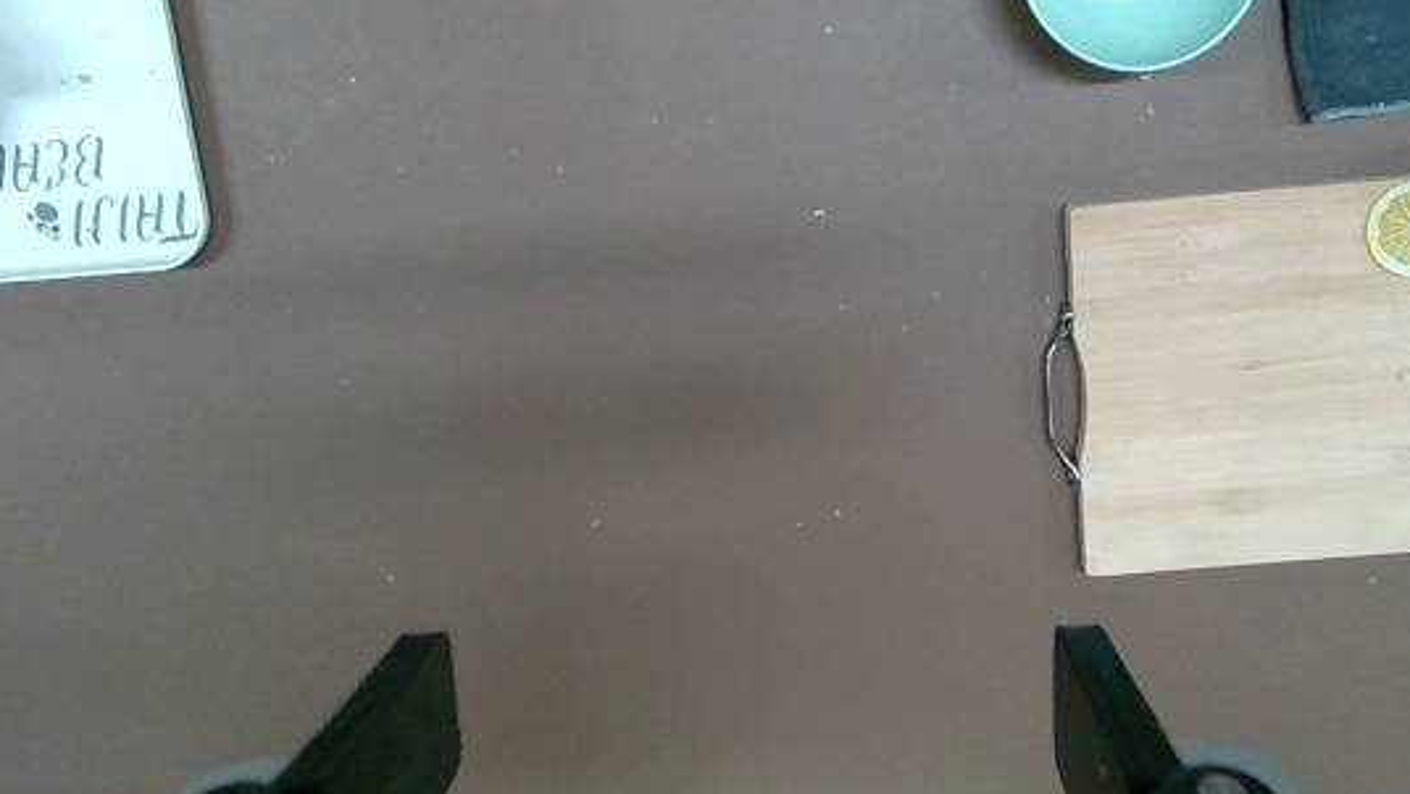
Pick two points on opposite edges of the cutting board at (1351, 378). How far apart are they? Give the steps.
Real size ≈ 23.7 cm
Endpoints: (1340, 184), (1362, 554)
Size in the image = √((1362 - 1340)² + (554 - 184)²) = 371 px
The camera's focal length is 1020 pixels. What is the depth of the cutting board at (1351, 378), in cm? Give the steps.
Distance from the camera = focal length × real size / size in the image = 1020 × 23.7 / 371 = 65.2 cm
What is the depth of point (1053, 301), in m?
0.623
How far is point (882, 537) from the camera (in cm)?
65.5
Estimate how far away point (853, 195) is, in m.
0.613
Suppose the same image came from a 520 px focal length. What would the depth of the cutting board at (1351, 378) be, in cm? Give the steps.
Distance from the camera = focal length × real size / size in the image = 520 × 23.7 / 371 = 33.2 cm
